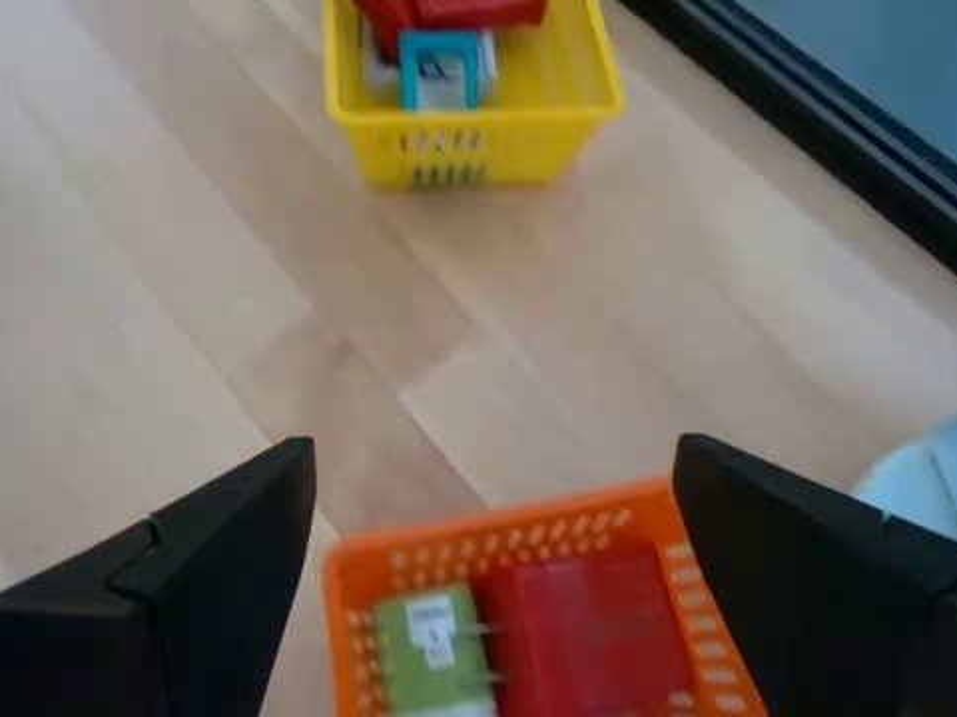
Does the ray from the fingers go within 4 cm of the orange bin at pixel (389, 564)? Return a boolean.
false
what correction lines the end effector up with the red block at pixel (589, 656)? horizontal and vertical
right by 3 cm, down by 9 cm
Tell me how much farther the gripper must advance to line up with the red block at pixel (589, 656).
around 4 cm
